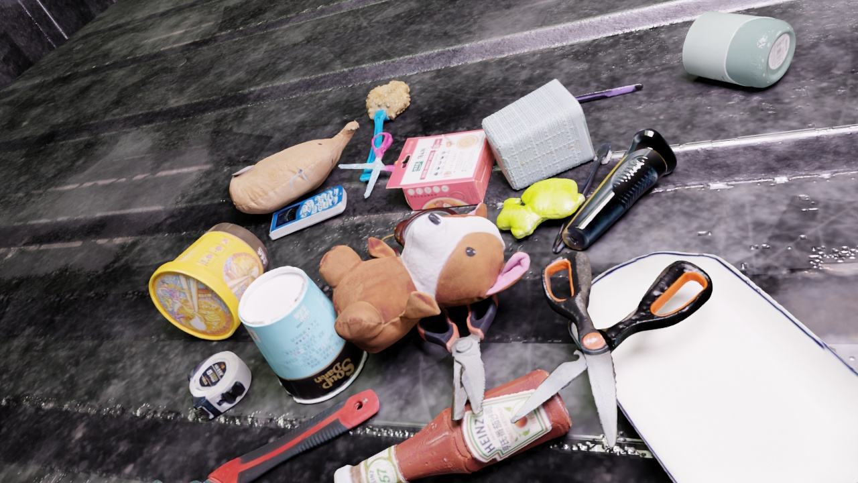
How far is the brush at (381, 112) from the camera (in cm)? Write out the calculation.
Opposite edges: (409, 87), (359, 179)
Physical size across the view ≈ 17.0 cm
Size in the image = √((409 - 359)² + (179 - 87)²) = 105 px
Focal length ≈ 620 px
Distance from the camera = focal length · physical size / size in the image = 620 · 17.0 / 105 = 100.4 cm
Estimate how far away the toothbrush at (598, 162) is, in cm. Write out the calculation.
Opposite edges: (609, 143), (556, 254)
Physical size across the view ≈ 14.6 cm
Size in the image = √((609 - 556)² + (254 - 143)²) = 123 px
Distance from the camera = focal length · physical size / size in the image = 620 · 14.6 / 123 = 73.6 cm
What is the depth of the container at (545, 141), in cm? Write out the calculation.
Opposite edges: (493, 153), (584, 114)
Physical size across the view ≈ 12.7 cm
Size in the image = √((584 - 493)² + (153 - 114)²) = 99 px
Distance from the camera = focal length · physical size / size in the image = 620 · 12.7 / 99 = 79.5 cm
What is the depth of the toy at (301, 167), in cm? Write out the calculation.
Opposite edges: (229, 186), (359, 126)
Physical size across the view ≈ 22.0 cm
Size in the image = √((359 - 229)² + (186 - 126)²) = 143 px
Distance from the camera = focal length · physical size / size in the image = 620 · 22.0 / 143 = 95.4 cm
